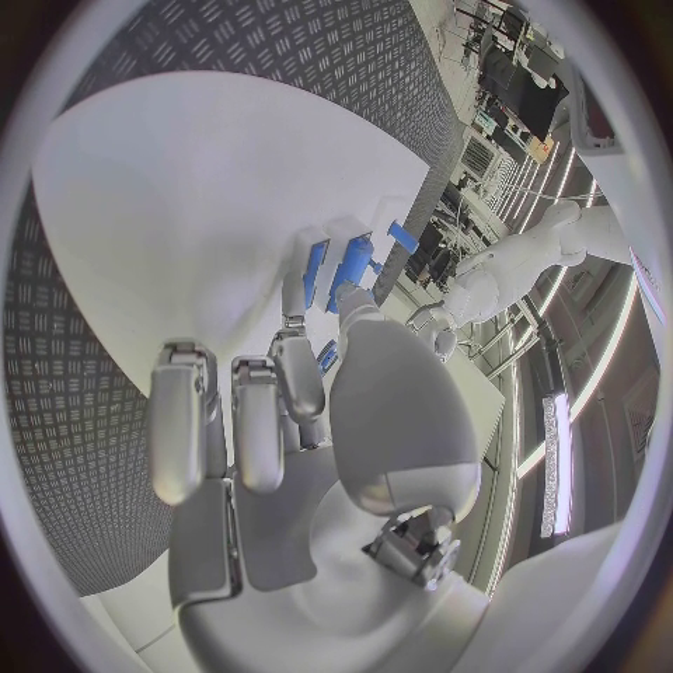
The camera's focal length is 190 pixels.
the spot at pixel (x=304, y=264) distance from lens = 0.118 m.
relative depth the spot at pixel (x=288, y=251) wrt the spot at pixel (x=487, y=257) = -0.182 m.
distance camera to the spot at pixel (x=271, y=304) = 0.131 m.
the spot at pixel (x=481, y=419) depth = 0.938 m.
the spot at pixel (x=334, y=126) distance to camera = 0.078 m.
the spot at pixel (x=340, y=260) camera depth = 0.143 m.
